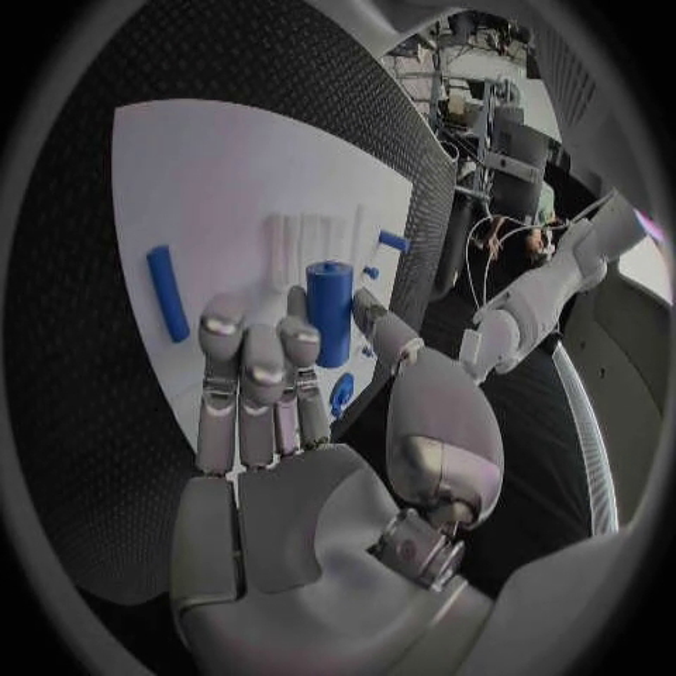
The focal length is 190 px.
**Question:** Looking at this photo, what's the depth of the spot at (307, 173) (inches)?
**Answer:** 5.7 in

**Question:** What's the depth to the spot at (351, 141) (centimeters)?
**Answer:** 16.5 cm

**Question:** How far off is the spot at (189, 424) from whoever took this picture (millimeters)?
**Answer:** 140 mm

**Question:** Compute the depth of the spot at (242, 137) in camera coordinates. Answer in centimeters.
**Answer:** 9.4 cm

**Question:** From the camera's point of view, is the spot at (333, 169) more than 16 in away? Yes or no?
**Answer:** no

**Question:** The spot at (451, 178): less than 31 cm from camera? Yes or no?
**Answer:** no

